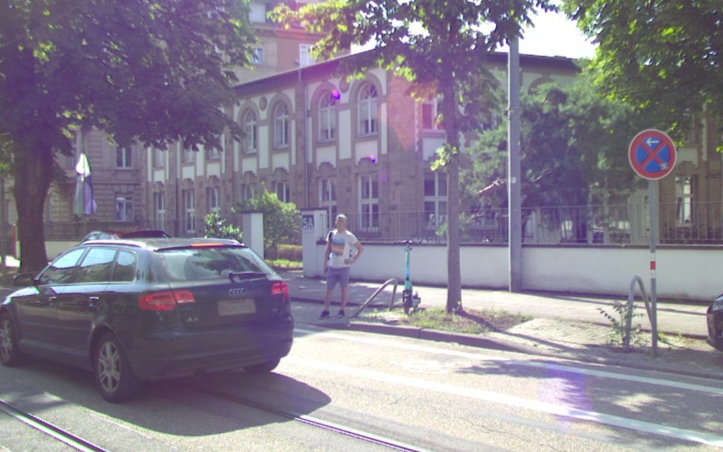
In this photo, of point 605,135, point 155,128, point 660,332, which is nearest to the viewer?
point 660,332

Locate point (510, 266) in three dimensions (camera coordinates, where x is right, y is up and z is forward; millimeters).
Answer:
(3216, -845, 14336)

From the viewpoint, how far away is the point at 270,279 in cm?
617

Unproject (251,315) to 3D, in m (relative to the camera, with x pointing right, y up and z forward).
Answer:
(-0.94, -0.75, 5.88)

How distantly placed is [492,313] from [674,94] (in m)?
12.0

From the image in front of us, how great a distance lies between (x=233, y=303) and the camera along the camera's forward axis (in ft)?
19.0

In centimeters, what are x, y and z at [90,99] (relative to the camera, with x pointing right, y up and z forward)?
(-829, 379, 2130)

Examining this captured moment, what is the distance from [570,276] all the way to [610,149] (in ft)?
22.0

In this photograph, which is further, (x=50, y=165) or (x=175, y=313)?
(x=50, y=165)

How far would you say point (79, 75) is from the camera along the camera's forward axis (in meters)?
19.8

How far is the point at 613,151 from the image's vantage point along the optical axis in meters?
18.6

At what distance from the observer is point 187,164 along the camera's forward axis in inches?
1428

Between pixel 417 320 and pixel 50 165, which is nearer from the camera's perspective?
pixel 417 320

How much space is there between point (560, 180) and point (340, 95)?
11417mm

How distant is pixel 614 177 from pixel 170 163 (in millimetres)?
25403

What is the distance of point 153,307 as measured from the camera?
18.0 ft

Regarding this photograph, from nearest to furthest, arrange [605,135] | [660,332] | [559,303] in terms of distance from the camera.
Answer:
[660,332]
[559,303]
[605,135]

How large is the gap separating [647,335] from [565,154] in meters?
11.5

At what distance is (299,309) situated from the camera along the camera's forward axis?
20.5 feet

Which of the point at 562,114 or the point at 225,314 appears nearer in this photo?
the point at 225,314

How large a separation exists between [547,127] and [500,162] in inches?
82.3

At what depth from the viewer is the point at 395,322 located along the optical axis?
1088 centimetres

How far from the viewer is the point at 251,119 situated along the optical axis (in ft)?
106
